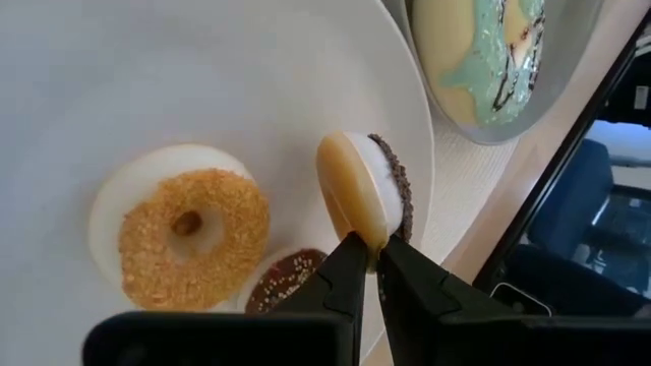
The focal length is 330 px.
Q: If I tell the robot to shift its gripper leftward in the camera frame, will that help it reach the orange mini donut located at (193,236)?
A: yes
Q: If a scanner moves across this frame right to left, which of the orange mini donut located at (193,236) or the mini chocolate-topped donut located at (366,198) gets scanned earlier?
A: the mini chocolate-topped donut
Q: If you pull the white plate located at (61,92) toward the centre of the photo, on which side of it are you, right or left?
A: right
